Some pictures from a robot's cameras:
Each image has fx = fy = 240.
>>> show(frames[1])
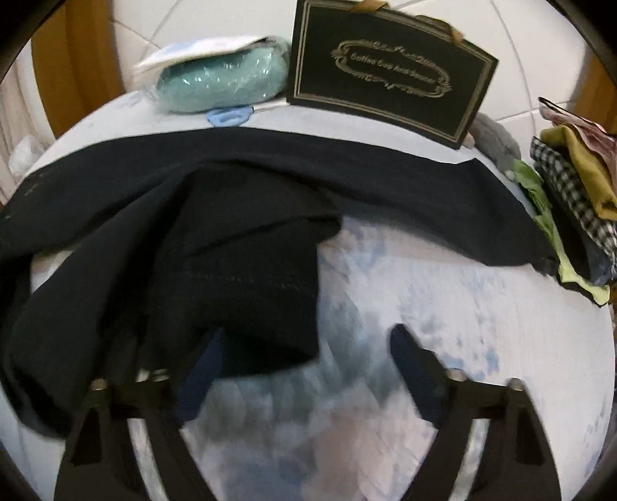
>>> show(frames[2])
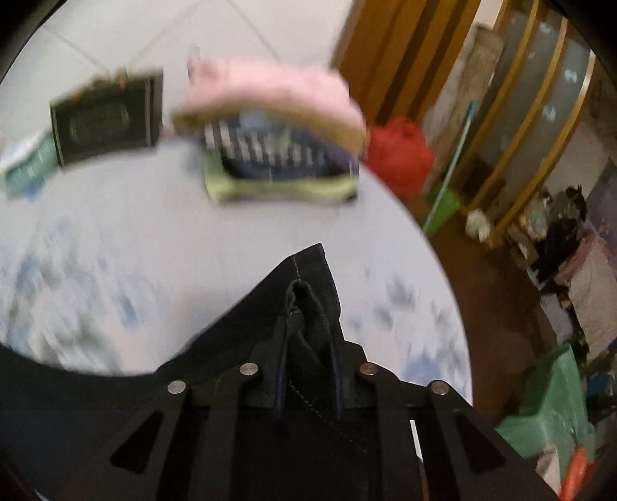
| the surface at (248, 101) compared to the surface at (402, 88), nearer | the surface at (248, 101) |
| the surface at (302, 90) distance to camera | 258 mm |
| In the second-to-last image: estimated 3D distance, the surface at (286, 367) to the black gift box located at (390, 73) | 352 mm |
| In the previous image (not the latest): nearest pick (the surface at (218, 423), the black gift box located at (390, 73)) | the surface at (218, 423) |
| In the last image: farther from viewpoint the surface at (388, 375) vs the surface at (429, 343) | the surface at (429, 343) |
